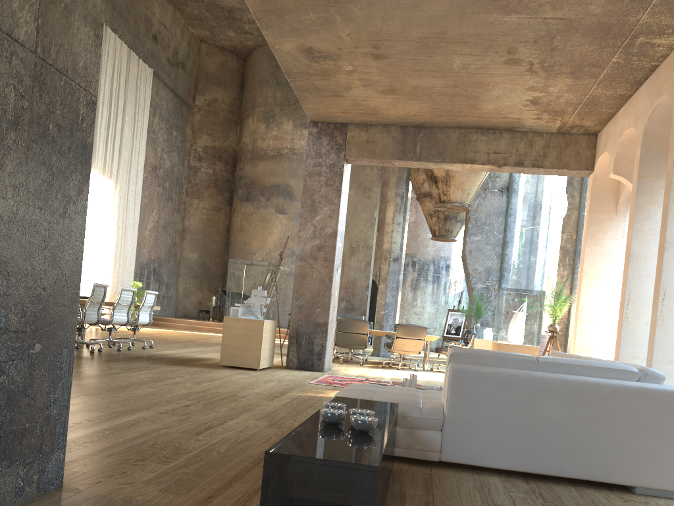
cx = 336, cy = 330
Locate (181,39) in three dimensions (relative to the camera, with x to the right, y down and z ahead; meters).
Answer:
(-5.86, -11.03, 21.86)

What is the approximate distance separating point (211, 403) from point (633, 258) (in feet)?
16.1

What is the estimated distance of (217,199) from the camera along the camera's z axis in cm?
2429

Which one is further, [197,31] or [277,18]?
[197,31]

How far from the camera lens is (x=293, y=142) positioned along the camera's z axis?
22747 millimetres

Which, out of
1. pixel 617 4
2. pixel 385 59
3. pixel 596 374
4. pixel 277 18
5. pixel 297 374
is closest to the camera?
pixel 596 374

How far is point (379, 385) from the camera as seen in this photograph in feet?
14.0

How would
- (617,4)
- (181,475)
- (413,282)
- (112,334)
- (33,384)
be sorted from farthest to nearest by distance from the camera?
(413,282), (112,334), (617,4), (181,475), (33,384)

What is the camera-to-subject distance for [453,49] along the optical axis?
6.24 m

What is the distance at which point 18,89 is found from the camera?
1.96 m

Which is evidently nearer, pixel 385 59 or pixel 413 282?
pixel 385 59

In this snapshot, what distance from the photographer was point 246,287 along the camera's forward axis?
44.6m

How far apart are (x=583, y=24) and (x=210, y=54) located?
70.2 ft

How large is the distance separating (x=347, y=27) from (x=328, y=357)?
4836 millimetres

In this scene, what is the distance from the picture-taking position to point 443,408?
345cm

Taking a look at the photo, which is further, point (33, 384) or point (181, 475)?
point (181, 475)

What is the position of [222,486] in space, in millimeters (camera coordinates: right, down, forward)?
(-525, 714, 2661)

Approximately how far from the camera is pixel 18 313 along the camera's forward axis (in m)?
2.07

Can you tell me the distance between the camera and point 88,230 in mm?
16769

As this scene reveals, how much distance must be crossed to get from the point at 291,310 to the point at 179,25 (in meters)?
17.5

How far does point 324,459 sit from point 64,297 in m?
1.29

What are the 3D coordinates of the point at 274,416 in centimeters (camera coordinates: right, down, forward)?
(-50, 68, 463)

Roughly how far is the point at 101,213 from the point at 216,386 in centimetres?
1335
